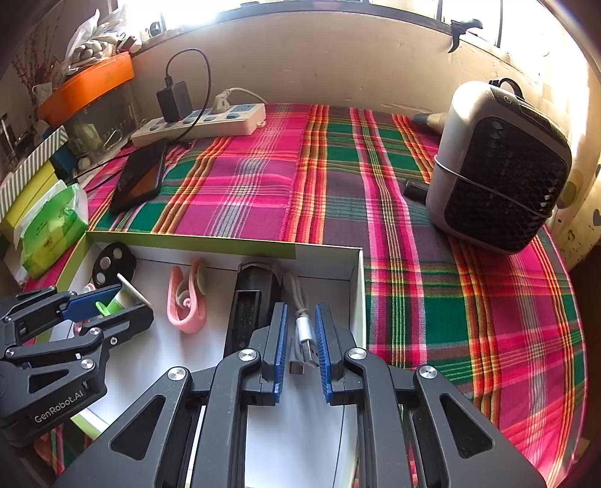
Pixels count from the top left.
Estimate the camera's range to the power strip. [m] 0.285 metres
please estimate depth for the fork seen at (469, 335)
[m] fork not found
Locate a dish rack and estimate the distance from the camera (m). not found
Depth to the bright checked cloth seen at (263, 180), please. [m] 0.219 metres
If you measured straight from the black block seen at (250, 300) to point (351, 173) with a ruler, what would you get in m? 0.169 metres
